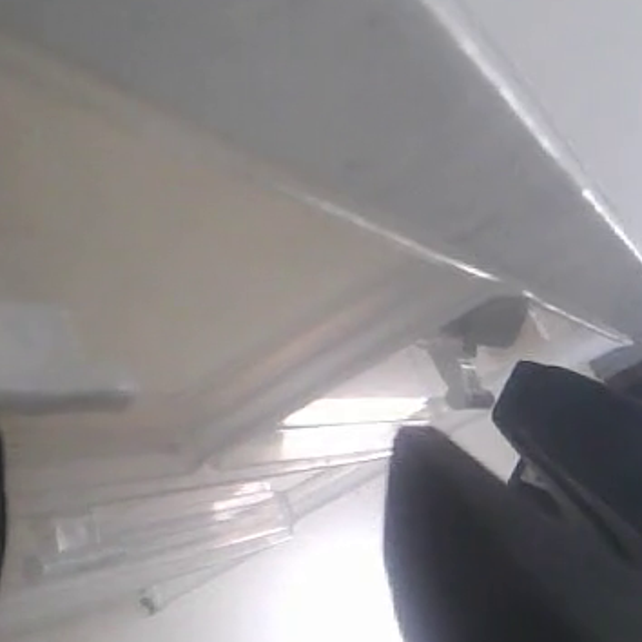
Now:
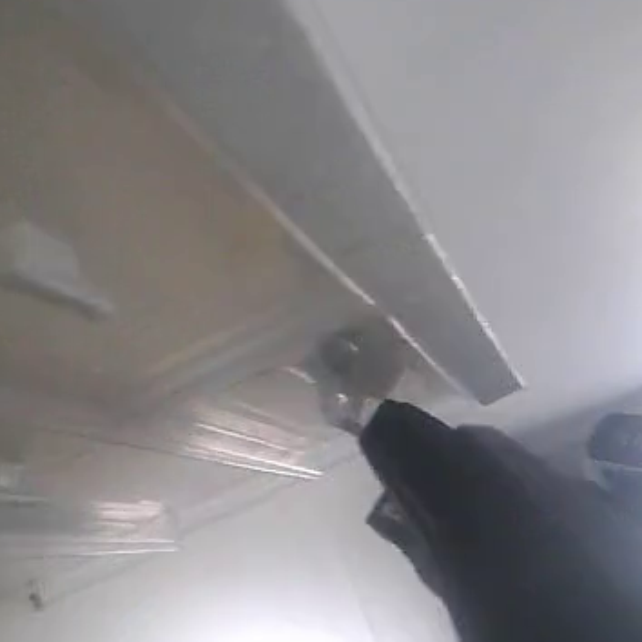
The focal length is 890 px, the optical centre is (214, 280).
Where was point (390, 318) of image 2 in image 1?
[525, 292]
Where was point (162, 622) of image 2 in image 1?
[297, 604]
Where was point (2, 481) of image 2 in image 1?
[63, 546]
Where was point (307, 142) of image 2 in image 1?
[364, 100]
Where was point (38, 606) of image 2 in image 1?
[153, 610]
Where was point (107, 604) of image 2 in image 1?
[235, 596]
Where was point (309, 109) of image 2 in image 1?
[356, 47]
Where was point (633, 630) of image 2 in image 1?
on the gripper
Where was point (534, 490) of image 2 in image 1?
on the gripper
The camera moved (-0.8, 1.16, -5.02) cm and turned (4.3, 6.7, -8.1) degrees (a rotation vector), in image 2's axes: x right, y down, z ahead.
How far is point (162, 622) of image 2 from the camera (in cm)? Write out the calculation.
Match in image 1: (297, 604)
Lens distortion: small
With the camera's turn undone = (297, 604) rotated by (-4.3, -6.7, 8.1) degrees = (141, 683)
Shift in y = 683 - 622 = 61 px
Pixels from centre = 683 - 280 = 403 px
Depth = (focal length · move down - pixels from centre · move ahead) / shift = (890 · 1.16 - 403 · (-5.02)) / 61 = (1032.4 - (-2023.06)) / 61 = 3055.46 / 61 = 50.1 cm
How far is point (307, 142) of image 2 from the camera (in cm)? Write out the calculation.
Match in image 1: (364, 100)
Lens distortion: small
With the camera's turn undone = (364, 100) rotated by (-4.3, -6.7, 8.1) degrees = (276, 185)
Shift in y = 185 - 142 = 43 px
Pixels from centre = 185 - 280 = -95 px
Depth = (focal length · move down - pixels from centre · move ahead) / shift = (890 · 1.16 - (-95) · (-5.02)) / 43 = (1032.4 - 476.9) / 43 = 555.5 / 43 = 12.9 cm
